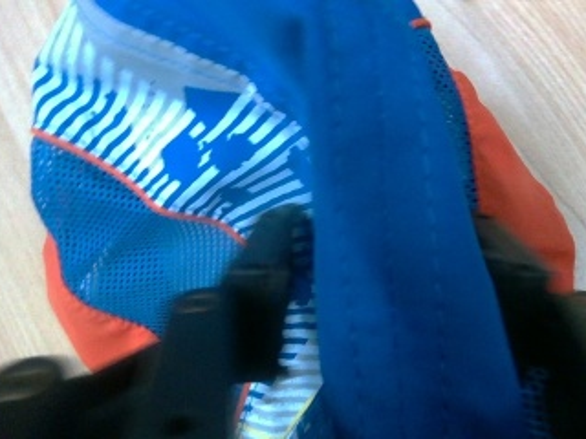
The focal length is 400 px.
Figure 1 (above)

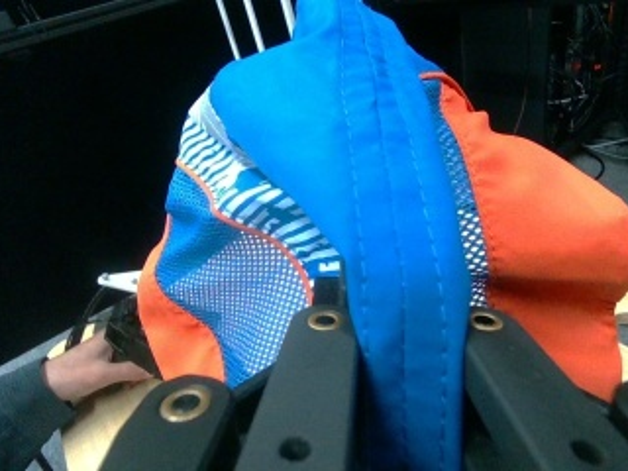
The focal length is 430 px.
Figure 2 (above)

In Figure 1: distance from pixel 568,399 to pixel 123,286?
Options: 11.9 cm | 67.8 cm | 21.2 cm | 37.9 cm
11.9 cm
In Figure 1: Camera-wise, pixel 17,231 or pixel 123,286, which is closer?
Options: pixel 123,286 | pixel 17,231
pixel 123,286
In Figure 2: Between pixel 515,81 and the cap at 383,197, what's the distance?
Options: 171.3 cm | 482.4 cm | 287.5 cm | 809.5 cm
171.3 cm
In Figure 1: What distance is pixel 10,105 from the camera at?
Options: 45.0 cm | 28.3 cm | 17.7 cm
17.7 cm
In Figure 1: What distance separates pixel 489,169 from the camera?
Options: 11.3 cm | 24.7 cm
11.3 cm
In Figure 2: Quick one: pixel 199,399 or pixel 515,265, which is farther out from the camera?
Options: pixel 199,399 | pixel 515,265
pixel 515,265
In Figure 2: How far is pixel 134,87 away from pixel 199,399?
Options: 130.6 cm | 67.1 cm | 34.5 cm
130.6 cm
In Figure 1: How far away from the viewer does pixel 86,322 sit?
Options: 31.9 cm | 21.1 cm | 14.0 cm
14.0 cm
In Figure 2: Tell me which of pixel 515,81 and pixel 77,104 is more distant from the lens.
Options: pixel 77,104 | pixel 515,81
pixel 515,81
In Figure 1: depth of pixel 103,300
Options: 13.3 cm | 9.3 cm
13.3 cm
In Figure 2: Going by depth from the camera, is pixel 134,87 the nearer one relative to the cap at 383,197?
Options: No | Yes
No
